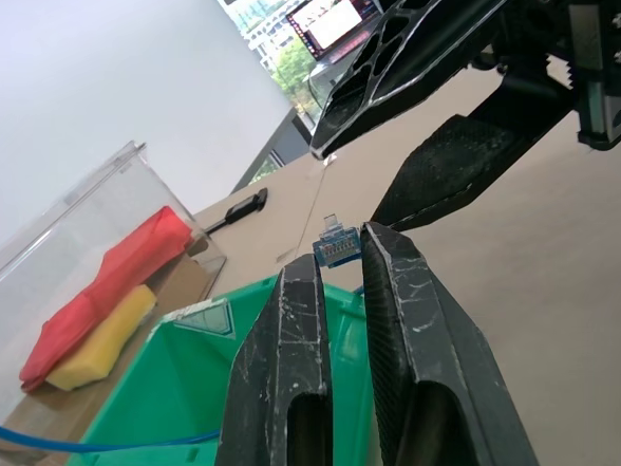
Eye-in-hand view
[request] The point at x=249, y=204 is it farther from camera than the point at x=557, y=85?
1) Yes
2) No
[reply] 1)
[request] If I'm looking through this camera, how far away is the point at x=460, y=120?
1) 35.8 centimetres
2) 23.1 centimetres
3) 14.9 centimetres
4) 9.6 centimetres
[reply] 3)
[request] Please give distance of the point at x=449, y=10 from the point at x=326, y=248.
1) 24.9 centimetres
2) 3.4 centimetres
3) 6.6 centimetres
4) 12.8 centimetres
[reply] 3)
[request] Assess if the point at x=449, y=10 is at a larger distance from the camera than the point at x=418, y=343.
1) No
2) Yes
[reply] 2)
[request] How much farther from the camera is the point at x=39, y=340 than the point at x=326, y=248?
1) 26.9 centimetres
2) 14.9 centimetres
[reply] 1)
